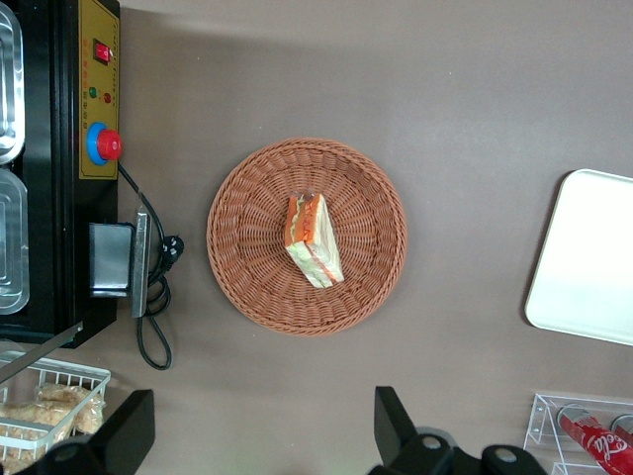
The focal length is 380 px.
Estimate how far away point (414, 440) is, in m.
0.11
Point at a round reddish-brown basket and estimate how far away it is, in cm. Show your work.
Location: (248, 287)
Endpoints: (206, 237), (406, 237)
Size in the image = 406 - 206 = 200 px
Real size ≈ 29.3 cm
Depth = focal length * real size / size in the image = 380 * 29.3 / 200 = 55.7 cm
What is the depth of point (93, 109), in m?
0.50
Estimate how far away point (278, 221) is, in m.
0.60
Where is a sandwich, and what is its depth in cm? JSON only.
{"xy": [315, 240], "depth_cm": 48.4}
